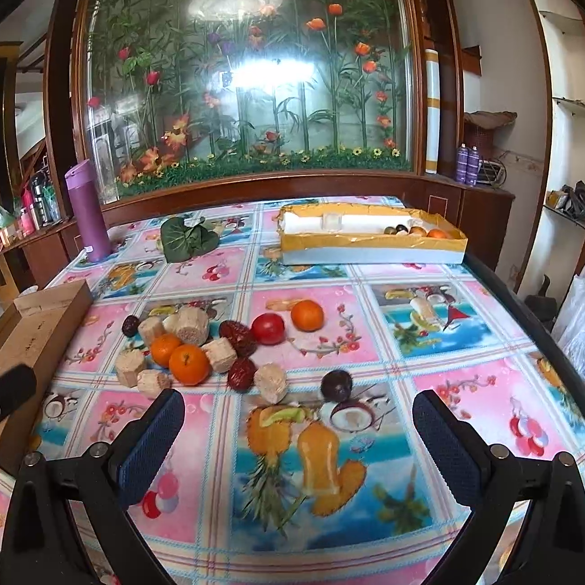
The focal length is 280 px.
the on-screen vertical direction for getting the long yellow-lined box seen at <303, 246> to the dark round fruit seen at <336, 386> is down
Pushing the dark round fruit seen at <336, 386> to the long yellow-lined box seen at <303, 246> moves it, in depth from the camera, farther
